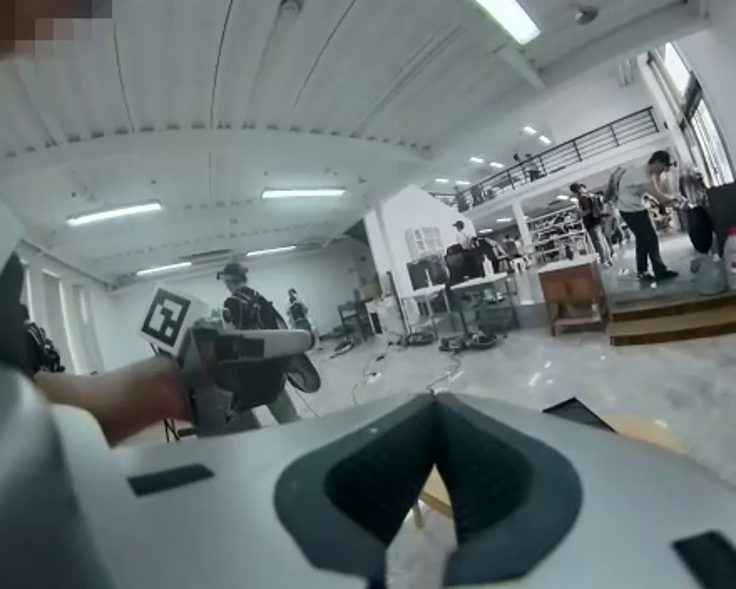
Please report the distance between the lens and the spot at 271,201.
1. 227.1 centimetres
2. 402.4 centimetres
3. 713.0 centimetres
2
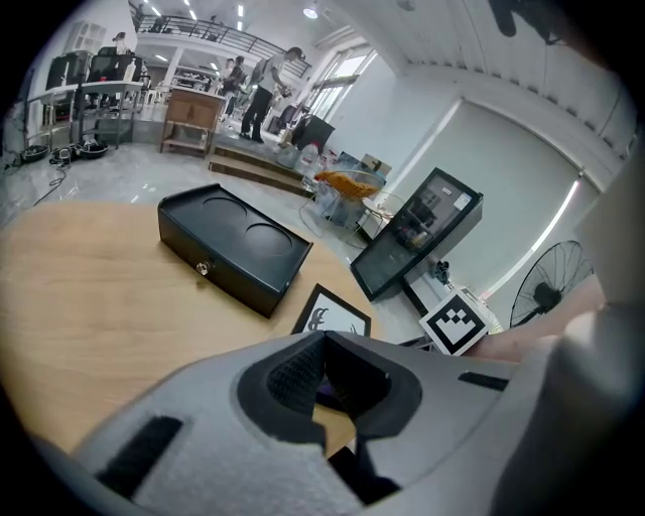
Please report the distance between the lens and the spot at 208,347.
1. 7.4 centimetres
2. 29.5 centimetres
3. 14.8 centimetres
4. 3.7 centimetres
3
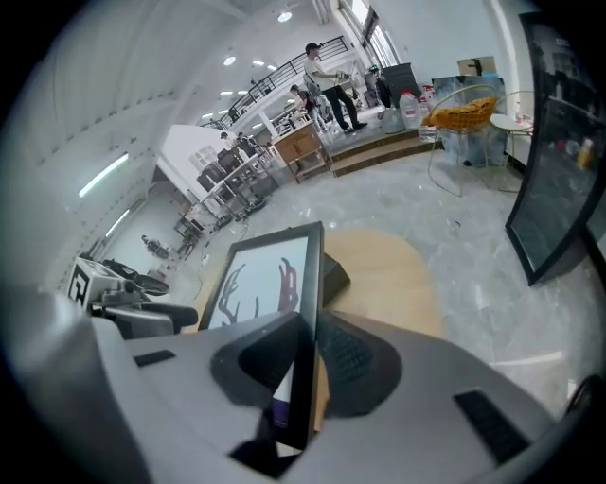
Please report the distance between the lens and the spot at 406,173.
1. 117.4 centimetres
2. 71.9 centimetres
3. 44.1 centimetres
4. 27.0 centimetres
1
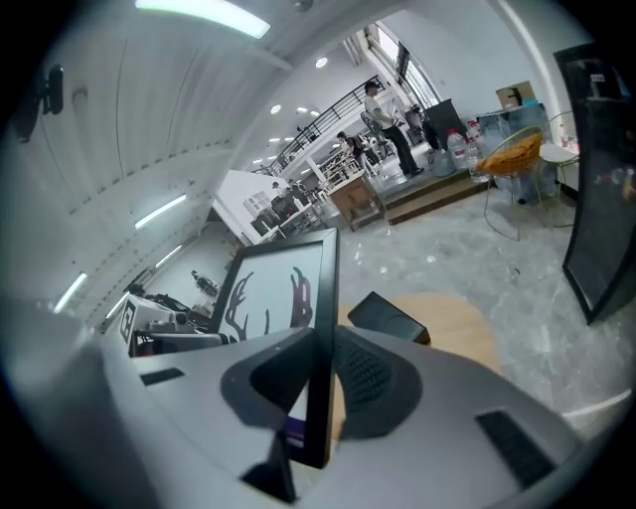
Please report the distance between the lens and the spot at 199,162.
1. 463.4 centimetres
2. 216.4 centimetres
2
